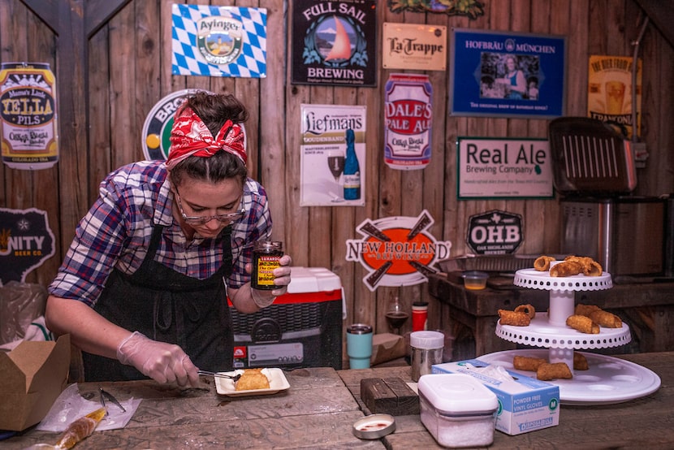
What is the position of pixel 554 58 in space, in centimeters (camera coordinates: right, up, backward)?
(146, 112, -394)

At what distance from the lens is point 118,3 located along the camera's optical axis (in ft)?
10.9

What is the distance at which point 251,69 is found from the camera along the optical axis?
3.53 metres

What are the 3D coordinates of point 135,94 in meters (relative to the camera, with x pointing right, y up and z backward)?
(-1.17, 0.76, -3.41)

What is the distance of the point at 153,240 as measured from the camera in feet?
7.05

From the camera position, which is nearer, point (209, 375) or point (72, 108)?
point (209, 375)

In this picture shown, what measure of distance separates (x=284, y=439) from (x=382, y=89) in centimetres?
270

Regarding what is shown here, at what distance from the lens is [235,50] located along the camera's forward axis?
11.5ft

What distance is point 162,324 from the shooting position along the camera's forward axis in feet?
7.76

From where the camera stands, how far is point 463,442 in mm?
1375

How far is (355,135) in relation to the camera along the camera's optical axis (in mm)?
3691

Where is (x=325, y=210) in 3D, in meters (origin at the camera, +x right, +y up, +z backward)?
(-0.07, 0.09, -3.68)

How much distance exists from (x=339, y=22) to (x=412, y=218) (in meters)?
1.31

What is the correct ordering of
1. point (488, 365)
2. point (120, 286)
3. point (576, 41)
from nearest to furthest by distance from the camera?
1. point (488, 365)
2. point (120, 286)
3. point (576, 41)

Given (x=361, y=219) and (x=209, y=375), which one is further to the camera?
(x=361, y=219)

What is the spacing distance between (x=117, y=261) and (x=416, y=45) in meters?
2.39

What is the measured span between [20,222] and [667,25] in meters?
4.34

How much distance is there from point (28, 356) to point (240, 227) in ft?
3.05

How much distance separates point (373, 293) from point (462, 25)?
1825 millimetres

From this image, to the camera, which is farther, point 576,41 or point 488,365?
point 576,41

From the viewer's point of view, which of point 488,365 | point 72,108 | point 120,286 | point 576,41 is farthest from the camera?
point 576,41

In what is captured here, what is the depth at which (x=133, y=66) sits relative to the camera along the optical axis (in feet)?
11.1

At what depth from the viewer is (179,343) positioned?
2.41 m
